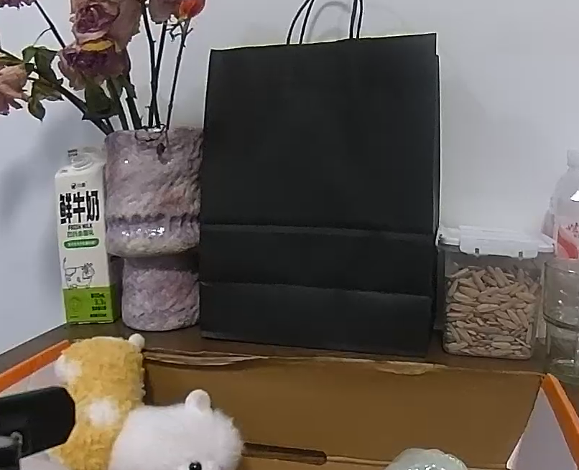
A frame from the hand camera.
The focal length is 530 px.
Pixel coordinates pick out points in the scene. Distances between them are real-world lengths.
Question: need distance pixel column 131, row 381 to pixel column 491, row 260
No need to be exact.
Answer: 356 millimeters

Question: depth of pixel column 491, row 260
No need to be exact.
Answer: 498 millimeters

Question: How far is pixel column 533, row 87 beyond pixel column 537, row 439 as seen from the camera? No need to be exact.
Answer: 310 millimeters

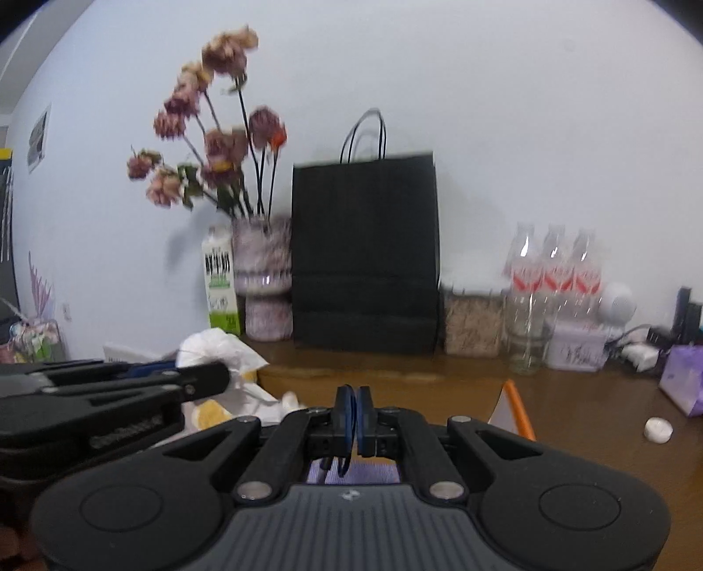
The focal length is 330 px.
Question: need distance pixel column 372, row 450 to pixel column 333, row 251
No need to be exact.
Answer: 476 millimeters

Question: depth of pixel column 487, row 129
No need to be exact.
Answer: 494 millimeters

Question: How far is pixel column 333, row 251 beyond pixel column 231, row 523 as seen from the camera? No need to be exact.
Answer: 496 millimeters

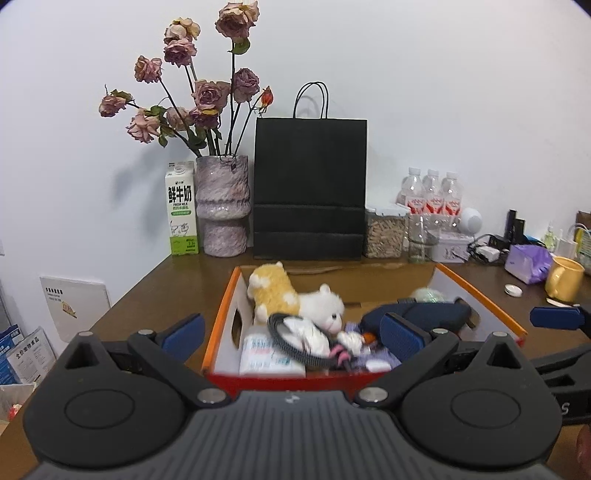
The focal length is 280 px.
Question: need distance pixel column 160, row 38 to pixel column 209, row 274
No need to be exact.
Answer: 713 millimeters

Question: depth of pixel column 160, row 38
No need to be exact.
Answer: 572 millimeters

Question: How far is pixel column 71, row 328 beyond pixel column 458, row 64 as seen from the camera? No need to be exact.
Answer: 285 millimeters

